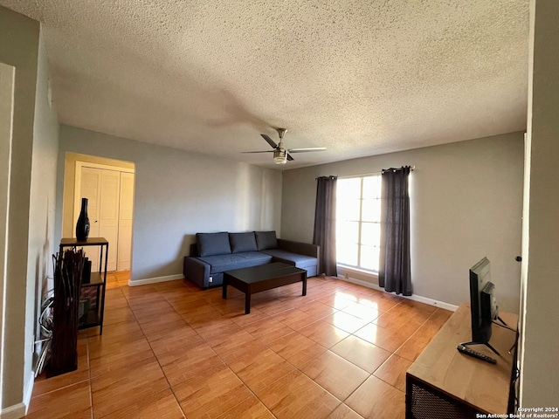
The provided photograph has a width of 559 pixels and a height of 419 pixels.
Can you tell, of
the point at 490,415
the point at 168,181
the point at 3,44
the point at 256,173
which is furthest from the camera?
the point at 256,173

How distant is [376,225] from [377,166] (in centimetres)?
108

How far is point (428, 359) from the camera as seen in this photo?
4.17 ft

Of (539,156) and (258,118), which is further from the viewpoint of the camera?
(258,118)

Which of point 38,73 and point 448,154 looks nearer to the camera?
point 38,73

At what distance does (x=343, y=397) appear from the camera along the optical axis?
157 centimetres

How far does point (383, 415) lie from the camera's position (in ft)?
4.72

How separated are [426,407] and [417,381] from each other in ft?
0.59

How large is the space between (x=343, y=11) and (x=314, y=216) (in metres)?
3.97

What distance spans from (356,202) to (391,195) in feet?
2.61

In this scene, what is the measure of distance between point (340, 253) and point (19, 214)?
175 inches

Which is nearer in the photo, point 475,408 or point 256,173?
point 475,408

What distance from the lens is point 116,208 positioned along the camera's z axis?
4434mm

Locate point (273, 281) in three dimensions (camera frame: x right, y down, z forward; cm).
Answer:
(-8, 102, 310)

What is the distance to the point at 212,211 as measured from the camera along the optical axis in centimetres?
459

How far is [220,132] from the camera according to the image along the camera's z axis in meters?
3.08

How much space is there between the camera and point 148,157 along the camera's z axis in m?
3.78

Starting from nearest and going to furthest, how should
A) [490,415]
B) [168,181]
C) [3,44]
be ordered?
[490,415] < [3,44] < [168,181]

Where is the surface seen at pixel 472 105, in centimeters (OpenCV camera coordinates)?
(184, -99, 209)

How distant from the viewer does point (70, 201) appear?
397cm

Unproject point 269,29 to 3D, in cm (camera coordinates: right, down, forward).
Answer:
(-6, -108, 132)

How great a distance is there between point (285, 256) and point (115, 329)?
112 inches

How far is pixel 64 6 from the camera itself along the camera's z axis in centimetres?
123
